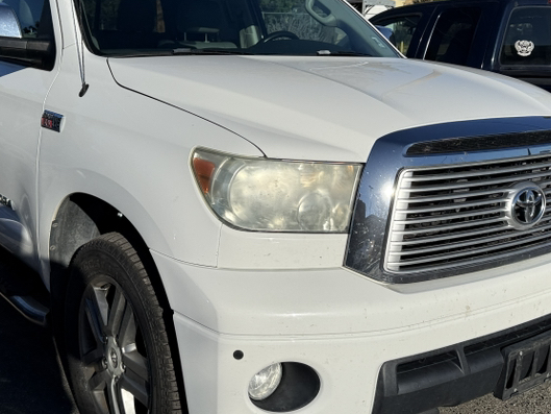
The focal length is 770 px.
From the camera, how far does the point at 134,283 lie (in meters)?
2.43

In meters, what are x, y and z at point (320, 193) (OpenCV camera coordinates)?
(0.13, -0.04, 2.23)

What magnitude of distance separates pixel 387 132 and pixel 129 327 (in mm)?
1100

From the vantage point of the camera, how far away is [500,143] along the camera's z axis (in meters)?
2.45

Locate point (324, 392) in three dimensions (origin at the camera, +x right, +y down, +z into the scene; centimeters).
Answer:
(14, 54, 224)

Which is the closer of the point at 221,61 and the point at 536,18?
the point at 221,61

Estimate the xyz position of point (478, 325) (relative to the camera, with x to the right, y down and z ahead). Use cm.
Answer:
(62, 36, 237)

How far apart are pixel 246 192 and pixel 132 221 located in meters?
0.44

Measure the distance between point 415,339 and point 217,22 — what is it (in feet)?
6.32

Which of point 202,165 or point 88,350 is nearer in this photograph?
point 202,165

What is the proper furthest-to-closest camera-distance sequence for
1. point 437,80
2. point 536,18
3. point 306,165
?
1. point 536,18
2. point 437,80
3. point 306,165

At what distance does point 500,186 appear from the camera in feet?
8.09

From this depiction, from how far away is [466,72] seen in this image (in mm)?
3213

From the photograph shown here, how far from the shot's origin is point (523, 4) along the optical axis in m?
5.79

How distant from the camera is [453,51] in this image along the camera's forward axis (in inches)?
233

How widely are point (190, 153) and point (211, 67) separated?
0.69 metres

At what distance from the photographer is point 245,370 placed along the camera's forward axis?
7.15ft

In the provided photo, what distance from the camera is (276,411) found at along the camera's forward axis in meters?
2.29

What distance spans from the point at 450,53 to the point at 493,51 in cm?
38

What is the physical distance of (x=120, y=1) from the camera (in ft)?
11.0

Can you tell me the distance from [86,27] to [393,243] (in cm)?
163

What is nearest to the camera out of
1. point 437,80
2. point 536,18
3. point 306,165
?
point 306,165
